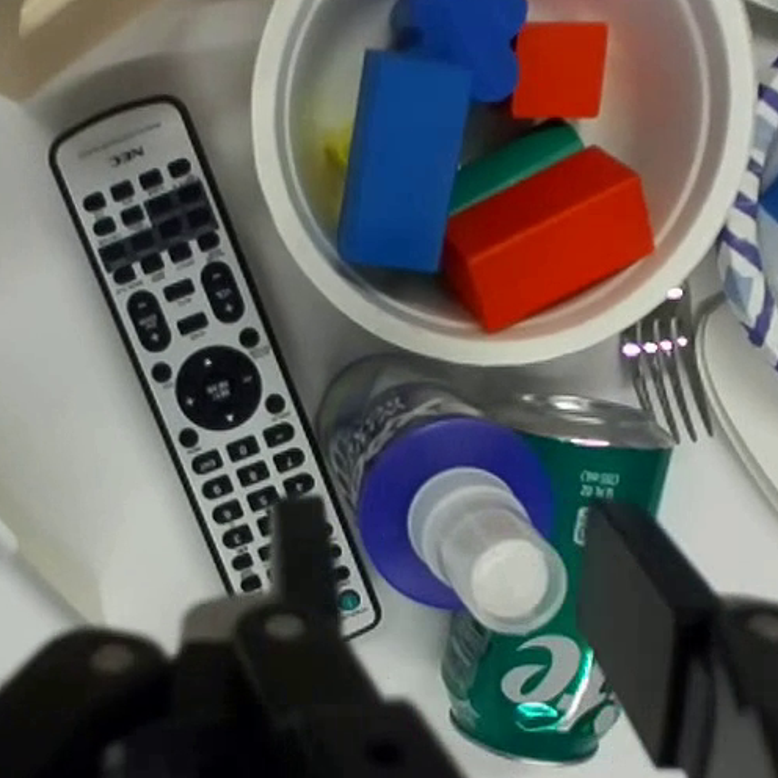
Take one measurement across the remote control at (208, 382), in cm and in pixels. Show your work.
True span ≈ 5.1 cm
Edges: (150, 406), (278, 355)
Span in pixels = √((278 − 150)² + (406 − 355)²) = 138 px
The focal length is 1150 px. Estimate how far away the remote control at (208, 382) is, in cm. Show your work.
Distance from the camera = focal length × true span / span in pixels = 1150 × 5.1 / 138 = 42.5 cm
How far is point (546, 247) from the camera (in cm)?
36.0
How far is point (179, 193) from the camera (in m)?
0.41
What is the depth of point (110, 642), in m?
0.12
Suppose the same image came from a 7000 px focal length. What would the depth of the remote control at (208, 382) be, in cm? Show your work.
Distance from the camera = focal length × true span / span in pixels = 7000 × 5.1 / 138 = 258.7 cm
